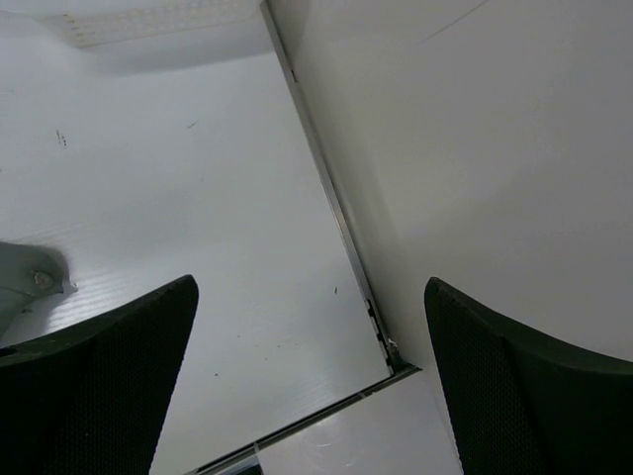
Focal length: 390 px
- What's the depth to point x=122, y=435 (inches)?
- 3.7 inches
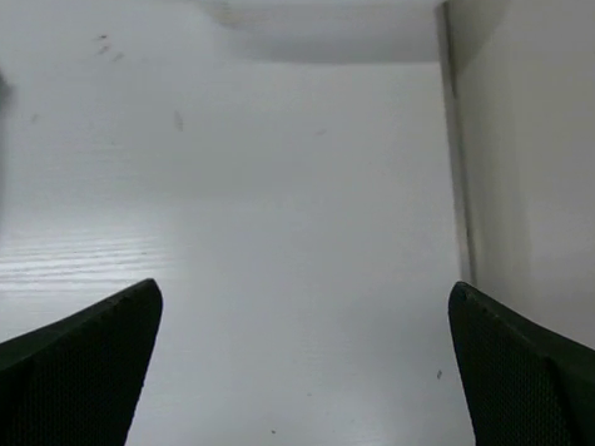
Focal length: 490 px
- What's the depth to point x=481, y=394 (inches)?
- 4.5 inches
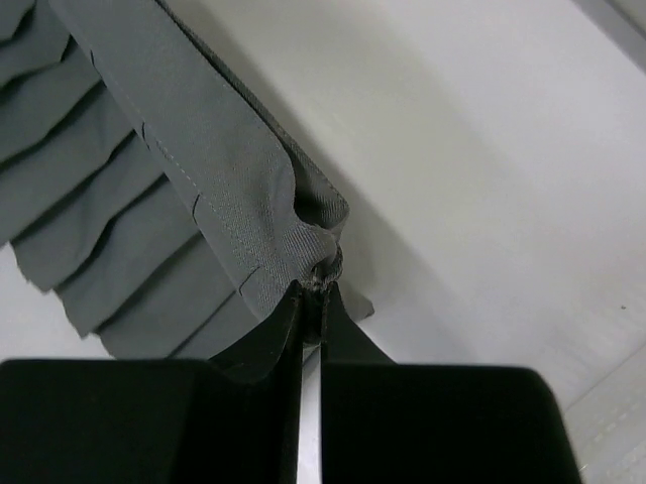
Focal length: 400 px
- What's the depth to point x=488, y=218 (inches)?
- 12.9 inches
